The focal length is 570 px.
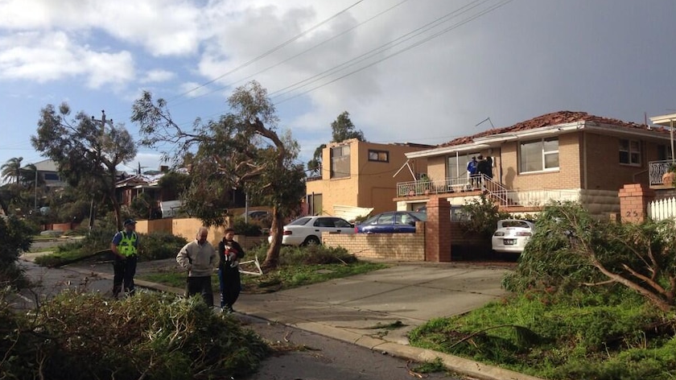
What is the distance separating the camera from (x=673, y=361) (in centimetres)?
549

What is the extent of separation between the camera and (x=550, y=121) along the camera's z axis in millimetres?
23625

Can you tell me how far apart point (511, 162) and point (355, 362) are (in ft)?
63.9

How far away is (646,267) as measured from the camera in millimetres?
8268

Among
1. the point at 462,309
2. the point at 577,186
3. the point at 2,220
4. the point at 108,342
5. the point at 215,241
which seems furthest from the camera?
the point at 215,241

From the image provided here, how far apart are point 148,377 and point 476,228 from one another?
1306 centimetres

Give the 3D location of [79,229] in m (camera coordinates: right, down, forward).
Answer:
(-19.58, 2.95, 42.91)

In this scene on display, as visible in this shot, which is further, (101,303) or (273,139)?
(273,139)

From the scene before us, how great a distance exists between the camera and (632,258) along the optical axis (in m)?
8.30

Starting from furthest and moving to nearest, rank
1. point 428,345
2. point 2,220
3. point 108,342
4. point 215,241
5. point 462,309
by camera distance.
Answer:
1. point 215,241
2. point 2,220
3. point 462,309
4. point 428,345
5. point 108,342

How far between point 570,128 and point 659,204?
33.0ft

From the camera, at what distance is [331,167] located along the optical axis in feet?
114

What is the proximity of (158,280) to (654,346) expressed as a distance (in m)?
12.1

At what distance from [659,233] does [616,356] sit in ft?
10.7

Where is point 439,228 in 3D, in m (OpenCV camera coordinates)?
(2.82, 1.06, 15.74)

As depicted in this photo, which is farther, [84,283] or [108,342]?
[84,283]

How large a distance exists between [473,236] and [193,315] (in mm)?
12223

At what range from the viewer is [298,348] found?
23.6 ft

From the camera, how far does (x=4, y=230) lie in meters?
14.1

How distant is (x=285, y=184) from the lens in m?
14.5

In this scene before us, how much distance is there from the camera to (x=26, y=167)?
217 ft

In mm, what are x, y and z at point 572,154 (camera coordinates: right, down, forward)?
(9155, -1366, 22185)

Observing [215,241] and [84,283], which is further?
[215,241]
